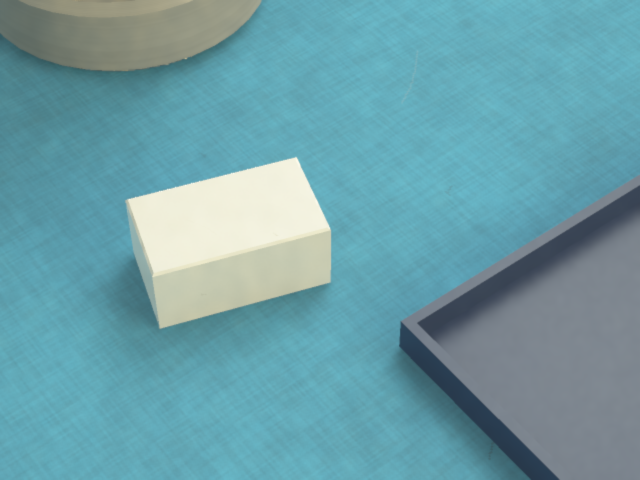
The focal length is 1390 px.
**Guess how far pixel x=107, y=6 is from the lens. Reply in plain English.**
The scene depth at pixel x=107, y=6 is 53.1 cm.

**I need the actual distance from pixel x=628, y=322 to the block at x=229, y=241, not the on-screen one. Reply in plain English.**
A string stretched from pixel x=628, y=322 to the block at x=229, y=241 would measure 13.7 cm.

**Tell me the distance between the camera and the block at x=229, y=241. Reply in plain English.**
Measured from the camera, the block at x=229, y=241 is 45.8 cm away.

